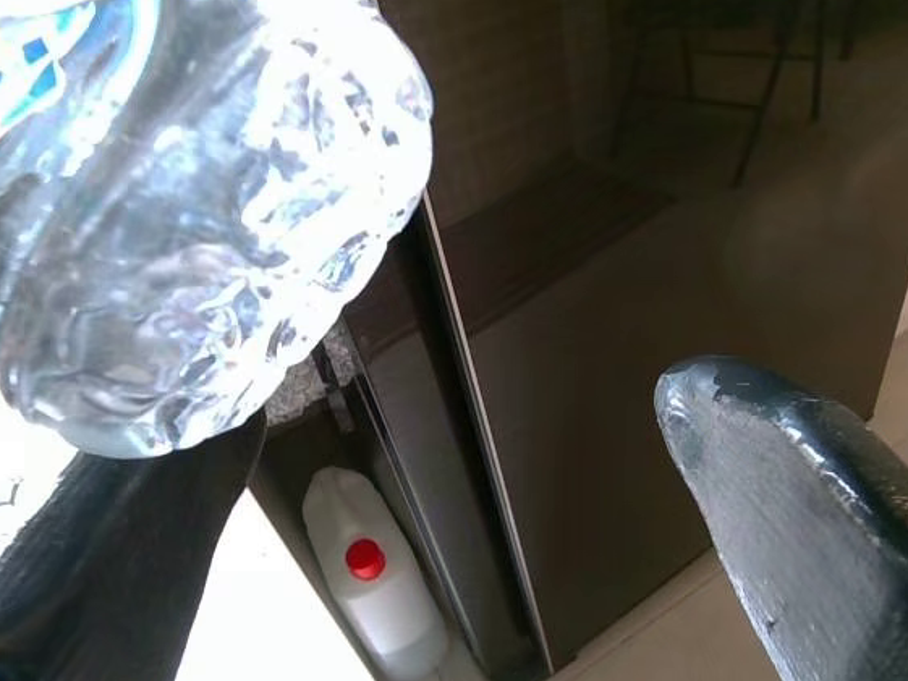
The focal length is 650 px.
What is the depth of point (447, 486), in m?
0.521
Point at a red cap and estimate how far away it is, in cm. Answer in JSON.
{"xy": [364, 557], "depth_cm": 67.3}
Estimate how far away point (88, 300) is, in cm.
7.0
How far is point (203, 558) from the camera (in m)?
0.080
